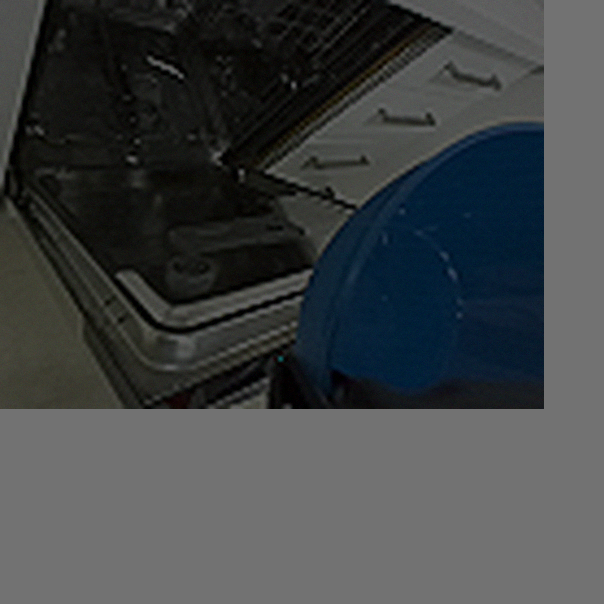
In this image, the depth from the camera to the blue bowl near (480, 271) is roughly 22.6 centimeters.
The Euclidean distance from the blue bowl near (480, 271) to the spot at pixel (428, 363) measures 5.8 centimeters.
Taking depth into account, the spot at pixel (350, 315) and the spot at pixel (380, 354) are 4.6 centimeters apart.
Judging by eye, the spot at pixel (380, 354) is 20.4 centimeters from the camera.
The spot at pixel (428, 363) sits 22.6 centimeters from the camera.
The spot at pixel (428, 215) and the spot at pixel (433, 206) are 0.7 centimeters apart.
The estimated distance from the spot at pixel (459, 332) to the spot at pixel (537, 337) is 3.7 centimeters.
